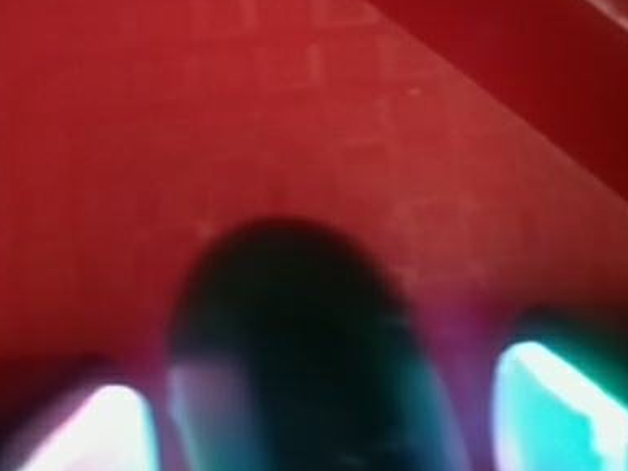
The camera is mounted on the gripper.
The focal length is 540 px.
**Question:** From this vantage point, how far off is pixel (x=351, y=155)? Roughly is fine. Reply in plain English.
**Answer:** The camera is 7 centimetres from pixel (x=351, y=155).

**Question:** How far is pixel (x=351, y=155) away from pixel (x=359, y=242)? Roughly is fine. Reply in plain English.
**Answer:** My estimate is 1 centimetre.

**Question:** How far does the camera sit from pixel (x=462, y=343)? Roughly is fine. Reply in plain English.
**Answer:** I'd say 6 centimetres.

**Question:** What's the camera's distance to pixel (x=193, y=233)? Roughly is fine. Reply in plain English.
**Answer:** It's roughly 7 centimetres from the lens.

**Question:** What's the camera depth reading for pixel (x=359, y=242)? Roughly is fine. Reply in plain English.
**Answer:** Roughly 7 centimetres from the viewpoint.

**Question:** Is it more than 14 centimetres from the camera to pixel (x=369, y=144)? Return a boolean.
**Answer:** False

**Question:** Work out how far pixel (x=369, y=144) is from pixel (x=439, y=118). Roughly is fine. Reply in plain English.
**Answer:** About 1 centimetre.

